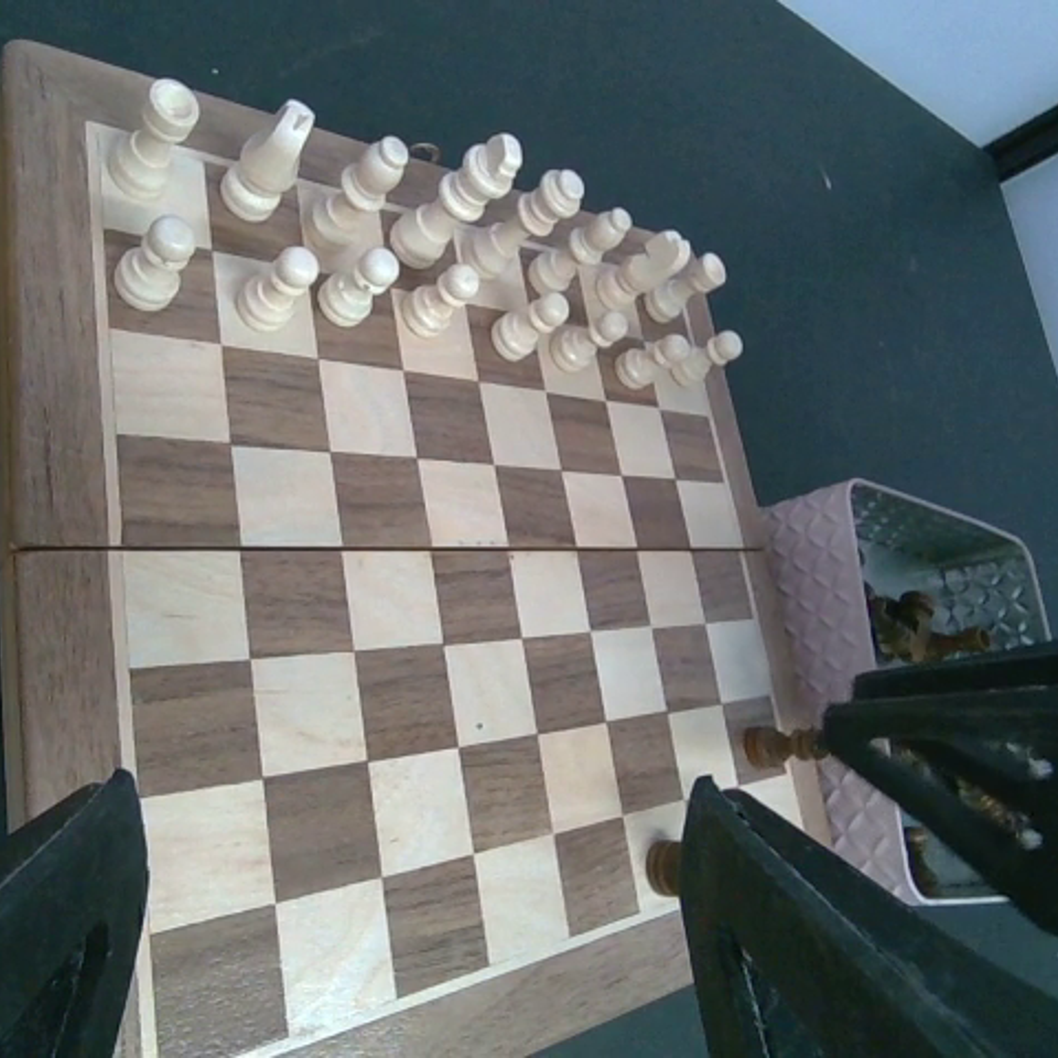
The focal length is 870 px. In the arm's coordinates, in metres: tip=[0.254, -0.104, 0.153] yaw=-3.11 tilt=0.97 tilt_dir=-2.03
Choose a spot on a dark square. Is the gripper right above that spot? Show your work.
Dark square: at (322, 827)
Where the gripper would land: (108, 846)
Offset right in the picture ≈ 0.053 m
Offset up in the picture ≈ 0.006 m
Picture right, in the arm's axes = (cos(yaw), sin(yaw)) = (cos(-3.11), sin(-3.11)) = (-1.000, -0.032)
Picture up, in the arm's axes = (-sin(yaw), cos(yaw)) = (0.032, -1.000)
Move = offset right × picture right + offset up × picture up = 0.053 × (-1.000, -0.032) + 0.006 × (0.032, -1.000) = (-0.053, -0.008) m
New position = tip + move = (0.254, -0.104) + (-0.053, -0.008) = (0.201, -0.112) m
Distance to move = √((-0.053)² + (-0.008)²) = 0.054 m
Lined up (within 0.02 m)? 0.054 ≥ 0.02, so no
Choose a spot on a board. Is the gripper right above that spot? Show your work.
Board: at (411, 611)
Where the gripper would land: (108, 846)
Offset right in the picture ≈ 0.077 m
Offset up in the picture ≈ 0.067 m
Picture right, in the arm's axes = (cos(yaw), sin(yaw)) = (cos(-3.11), sin(-3.11)) = (-1.000, -0.032)
Picture up, in the arm's axes = (-sin(yaw), cos(yaw)) = (0.032, -1.000)
Move = offset right × picture right + offset up × picture up = 0.077 × (-1.000, -0.032) + 0.067 × (0.032, -1.000) = (-0.075, -0.069) m
New position = tip + move = (0.254, -0.104) + (-0.075, -0.069) = (0.179, -0.173) m
Distance to move = √((-0.075)² + (-0.069)²) = 0.102 m
Lined up (within 0.02 m)? 0.102 ≥ 0.02, so no
